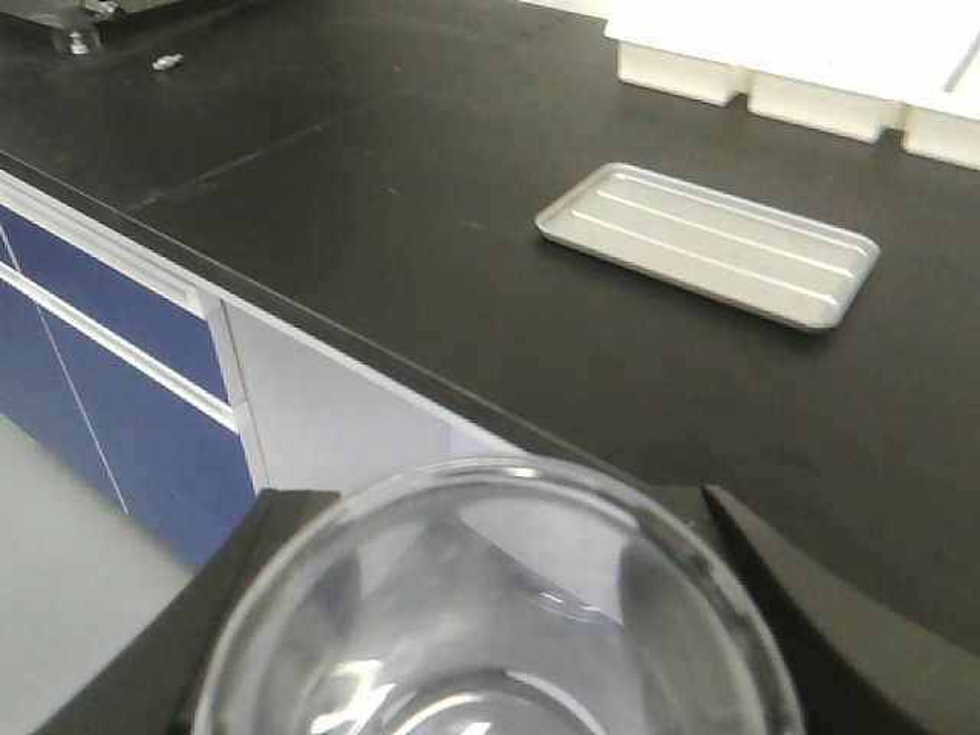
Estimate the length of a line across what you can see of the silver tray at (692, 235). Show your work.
Actual size ≈ 24.2 cm
Edges: (567, 194), (856, 290)
Size in the image = √((856 − 567)² + (290 − 194)²) = 305 px
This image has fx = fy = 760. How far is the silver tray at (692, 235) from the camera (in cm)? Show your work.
Distance from the camera = focal length × actual size / size in the image = 760 × 24.2 / 305 = 60.3 cm
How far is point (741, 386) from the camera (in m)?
0.490
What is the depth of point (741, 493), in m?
0.422
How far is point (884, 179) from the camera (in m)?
0.718
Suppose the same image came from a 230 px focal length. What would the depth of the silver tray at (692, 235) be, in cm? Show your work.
Distance from the camera = focal length × actual size / size in the image = 230 × 24.2 / 305 = 18.2 cm
